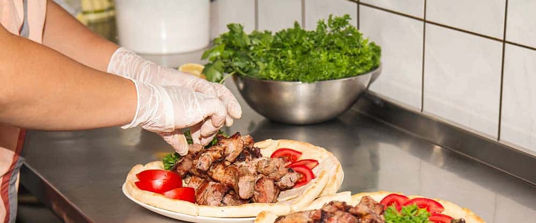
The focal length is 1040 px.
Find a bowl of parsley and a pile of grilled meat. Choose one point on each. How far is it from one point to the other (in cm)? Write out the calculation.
Bowl of parsley: at (297, 68), depth ≈ 153.1 cm
Pile of grilled meat: at (233, 173), depth ≈ 133.2 cm
Offset across the image ≈ 16.6 cm
Depth offset = 153.1 − 133.2 = 19.9 cm
Total distance = √(offset across the image² + depth offset²) = √(16.6² + 19.9²) = 25.9 cm
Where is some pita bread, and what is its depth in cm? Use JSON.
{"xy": [249, 210], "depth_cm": 125.9}
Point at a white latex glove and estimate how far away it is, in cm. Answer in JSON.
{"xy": [175, 78], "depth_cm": 145.7}
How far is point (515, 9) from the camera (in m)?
1.375
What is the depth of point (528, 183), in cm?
138.6
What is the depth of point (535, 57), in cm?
136.2
